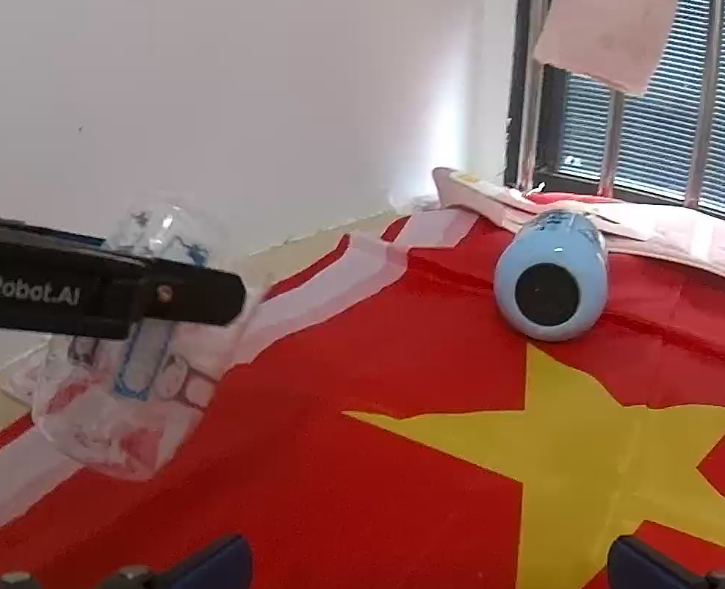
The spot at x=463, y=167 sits 94.2cm from the camera.
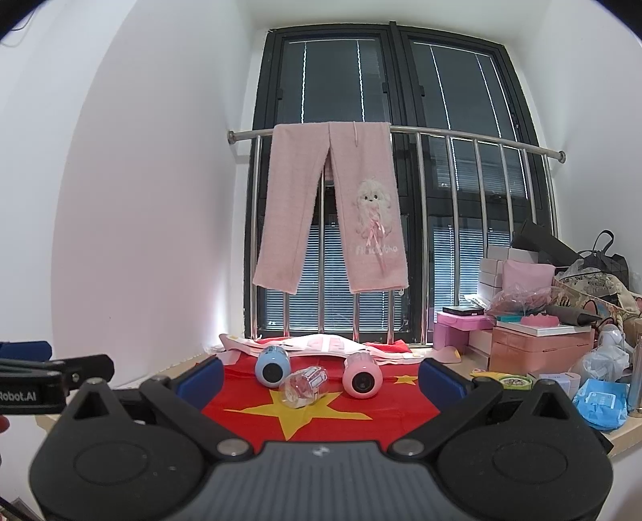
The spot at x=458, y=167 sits 108.8cm from the camera.
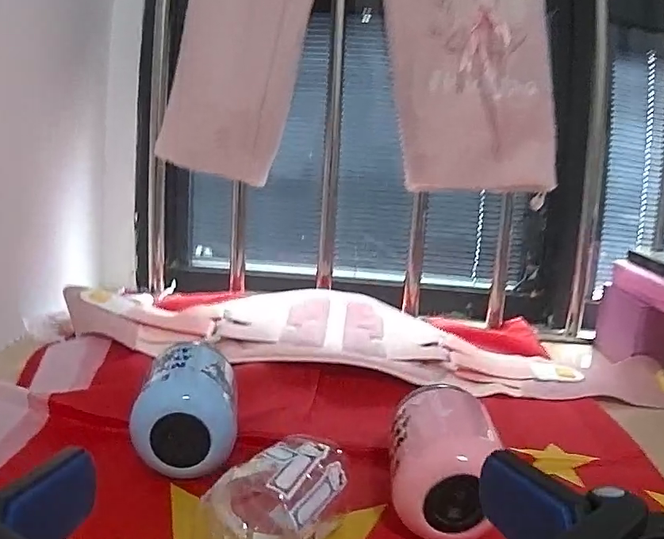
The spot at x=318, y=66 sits 83.5cm from the camera.
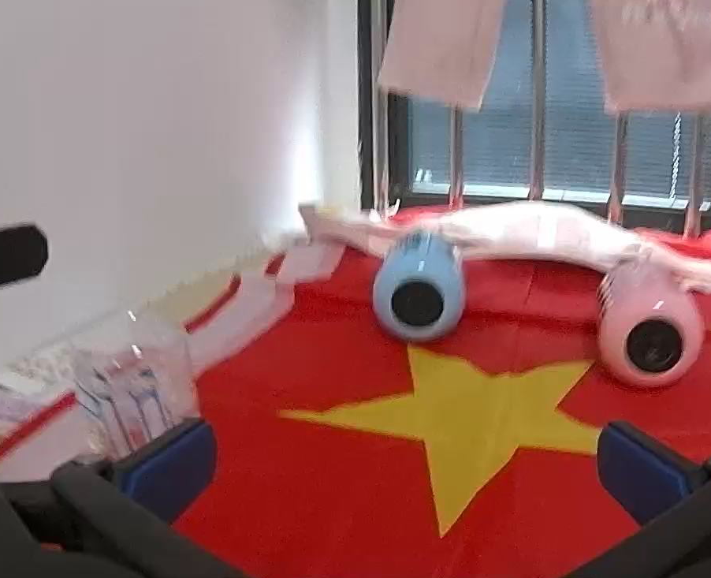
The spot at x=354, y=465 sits 32.7cm from the camera.
